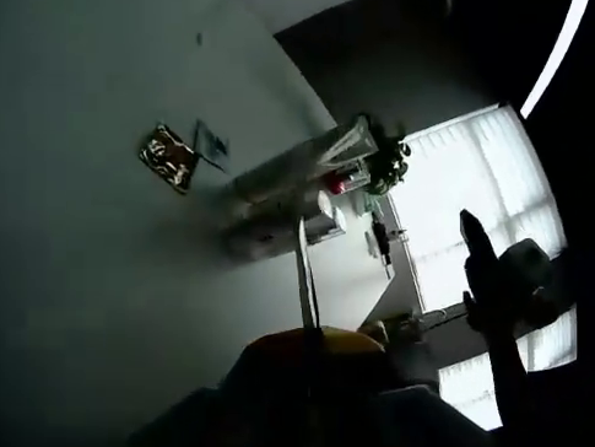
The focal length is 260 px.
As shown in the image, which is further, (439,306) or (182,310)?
(439,306)

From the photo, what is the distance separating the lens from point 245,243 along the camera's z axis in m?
0.268

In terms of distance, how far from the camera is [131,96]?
20.3cm

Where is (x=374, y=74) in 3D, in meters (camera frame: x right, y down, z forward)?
(0.890, -1.721, 2.547)

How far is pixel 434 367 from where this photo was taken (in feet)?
6.661

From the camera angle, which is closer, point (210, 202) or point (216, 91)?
point (210, 202)

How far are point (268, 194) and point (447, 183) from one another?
251.1cm

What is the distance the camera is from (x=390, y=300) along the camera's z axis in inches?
92.02

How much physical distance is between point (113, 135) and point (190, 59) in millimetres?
223

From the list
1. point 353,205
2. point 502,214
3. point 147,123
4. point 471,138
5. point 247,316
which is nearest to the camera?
point 147,123

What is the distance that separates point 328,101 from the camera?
9.013ft

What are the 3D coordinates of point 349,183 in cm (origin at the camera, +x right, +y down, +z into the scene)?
(6.0, -4.7, 29.7)

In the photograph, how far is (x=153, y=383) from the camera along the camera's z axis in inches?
5.60

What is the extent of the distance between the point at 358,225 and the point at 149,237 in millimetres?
1000

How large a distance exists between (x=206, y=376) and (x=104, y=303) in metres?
0.108

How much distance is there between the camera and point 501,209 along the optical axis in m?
1.975

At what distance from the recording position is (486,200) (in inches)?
80.79
